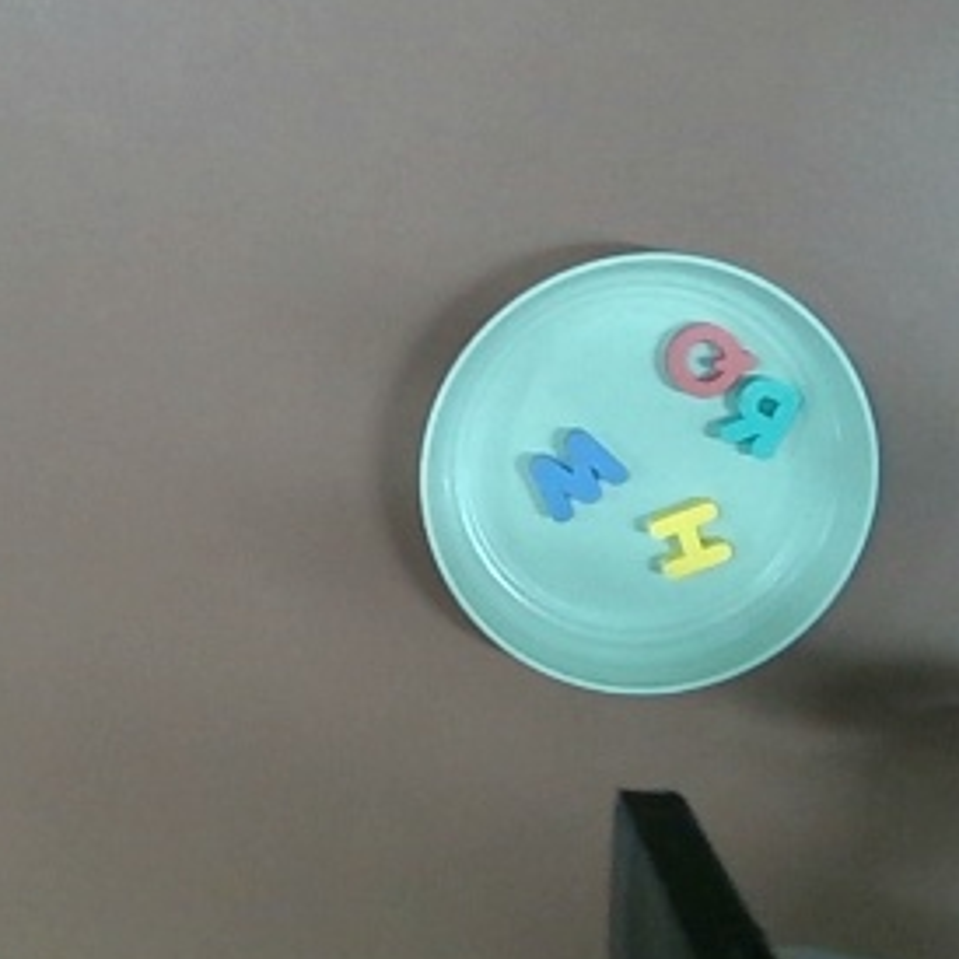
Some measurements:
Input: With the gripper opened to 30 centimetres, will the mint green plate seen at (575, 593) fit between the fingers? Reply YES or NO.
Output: YES
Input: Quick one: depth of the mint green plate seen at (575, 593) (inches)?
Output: About 24.5 inches
